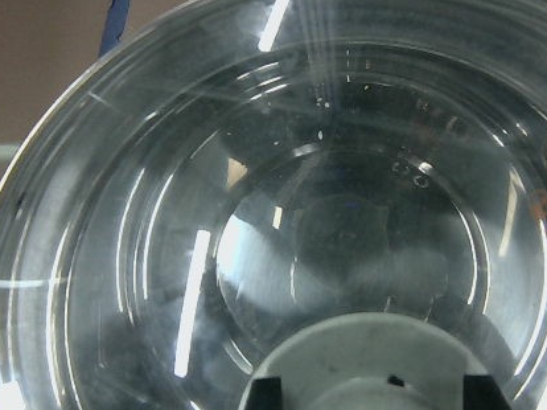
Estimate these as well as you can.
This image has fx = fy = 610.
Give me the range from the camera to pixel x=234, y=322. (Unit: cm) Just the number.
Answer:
28.3
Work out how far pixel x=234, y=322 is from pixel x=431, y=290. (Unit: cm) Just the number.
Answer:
9.2
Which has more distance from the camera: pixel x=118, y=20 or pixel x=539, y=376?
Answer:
pixel x=118, y=20
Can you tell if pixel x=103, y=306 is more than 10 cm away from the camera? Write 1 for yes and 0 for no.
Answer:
1
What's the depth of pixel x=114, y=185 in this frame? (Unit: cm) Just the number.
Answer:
20.2
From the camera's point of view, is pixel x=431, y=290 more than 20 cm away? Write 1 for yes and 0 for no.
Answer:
1
